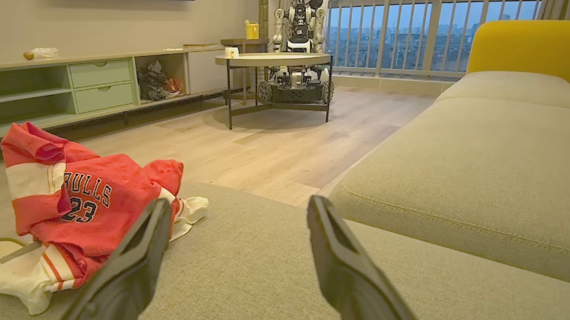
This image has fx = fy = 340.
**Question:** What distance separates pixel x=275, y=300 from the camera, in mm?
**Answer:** 321mm

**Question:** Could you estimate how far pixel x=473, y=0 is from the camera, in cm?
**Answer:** 311.3cm

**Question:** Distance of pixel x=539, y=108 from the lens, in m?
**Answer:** 1.225m

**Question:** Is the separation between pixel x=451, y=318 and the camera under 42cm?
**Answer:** yep

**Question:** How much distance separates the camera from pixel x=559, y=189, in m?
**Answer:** 0.643m

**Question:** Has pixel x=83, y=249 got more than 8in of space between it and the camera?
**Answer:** yep

